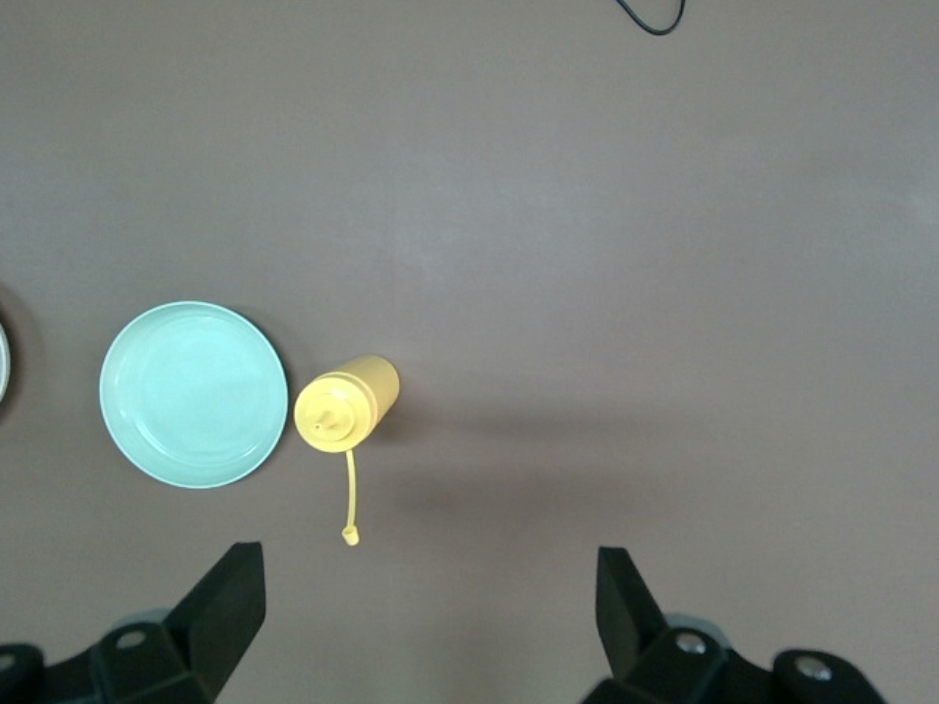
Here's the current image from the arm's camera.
Query: I'm wondering whether the mint-green plate is less wide than 400 mm. Write 1 for yes and 0 for no.
Result: 1
